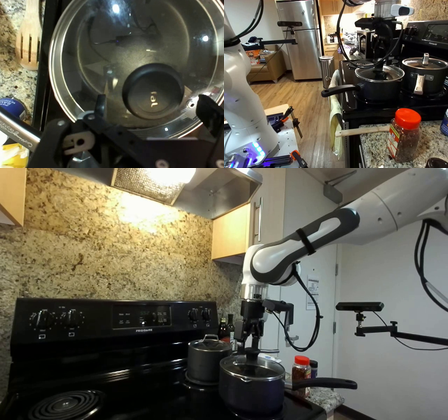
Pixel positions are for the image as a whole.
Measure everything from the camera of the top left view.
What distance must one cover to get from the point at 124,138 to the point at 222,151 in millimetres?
45

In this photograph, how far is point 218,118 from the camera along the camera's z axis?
124 mm

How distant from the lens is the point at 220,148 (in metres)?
0.075

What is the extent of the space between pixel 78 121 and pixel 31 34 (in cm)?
26.4

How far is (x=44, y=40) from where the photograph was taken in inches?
10.79

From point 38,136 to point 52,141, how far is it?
141mm

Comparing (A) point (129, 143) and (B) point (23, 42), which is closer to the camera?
(A) point (129, 143)

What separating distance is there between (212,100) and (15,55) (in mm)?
345

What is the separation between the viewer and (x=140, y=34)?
0.882 ft

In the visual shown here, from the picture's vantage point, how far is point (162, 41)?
0.267 m

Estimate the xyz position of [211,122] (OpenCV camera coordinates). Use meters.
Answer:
(0.080, 0.031, 0.134)

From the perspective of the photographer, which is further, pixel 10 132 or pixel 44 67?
pixel 44 67

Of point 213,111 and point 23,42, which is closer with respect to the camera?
point 213,111

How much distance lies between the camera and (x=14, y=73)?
357 mm

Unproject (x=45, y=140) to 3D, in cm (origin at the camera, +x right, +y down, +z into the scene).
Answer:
(-3.6, 3.0, 9.4)

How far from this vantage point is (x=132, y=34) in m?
0.270

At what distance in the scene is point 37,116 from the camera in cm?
32.8
